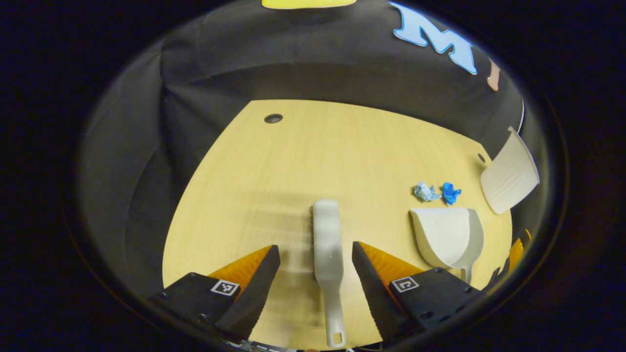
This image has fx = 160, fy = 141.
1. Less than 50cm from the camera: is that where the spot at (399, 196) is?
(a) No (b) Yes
(b) Yes
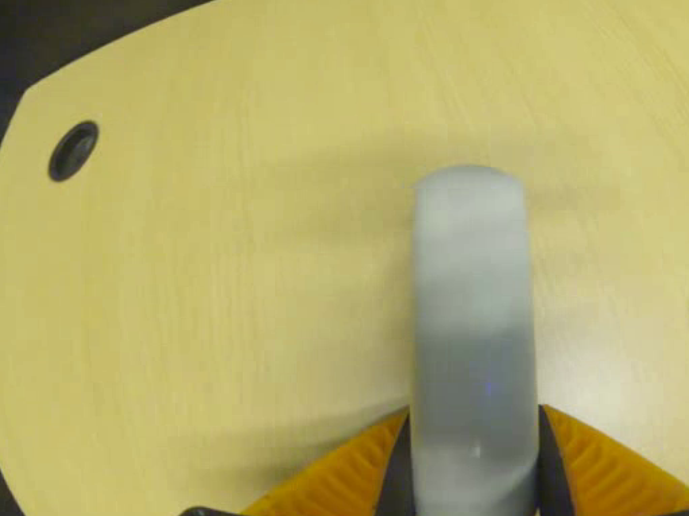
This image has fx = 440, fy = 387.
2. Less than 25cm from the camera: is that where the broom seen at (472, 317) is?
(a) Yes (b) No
(a) Yes
